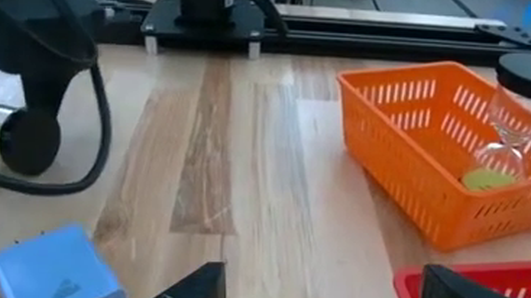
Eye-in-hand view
Were the photo reflected across its vertical midline, where would the blue charger block at column 62, row 292 end up, right or left?
Answer:
Right.
If someone accidentally deleted half the image and the part of the orange basket at column 405, row 97 survived, which half went, left or right?
Answer:
Left.
If you had to nudge the blue charger block at column 62, row 292 out of the gripper's reach, which direction, left or right, in the camera frame would you nudge it?
Answer:
Left.
